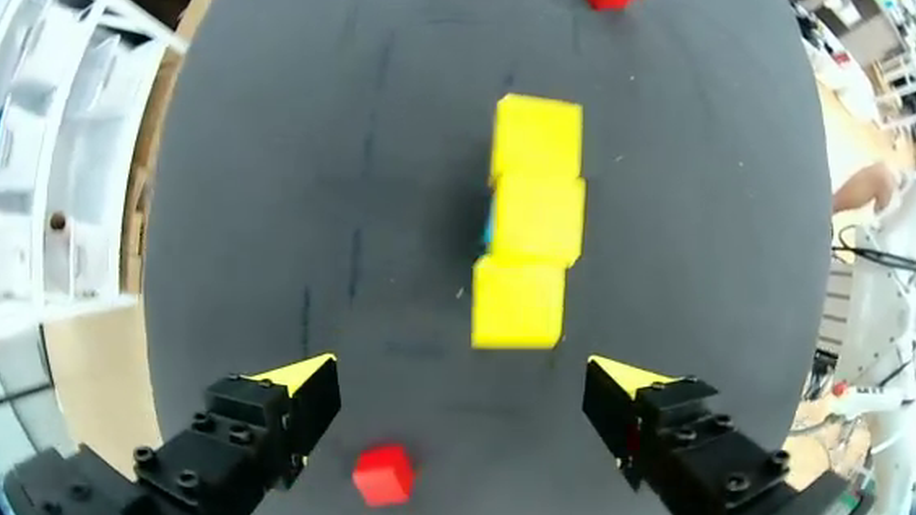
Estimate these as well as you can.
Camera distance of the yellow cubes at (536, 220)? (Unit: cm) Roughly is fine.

12

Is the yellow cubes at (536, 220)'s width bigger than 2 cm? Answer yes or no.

Yes.

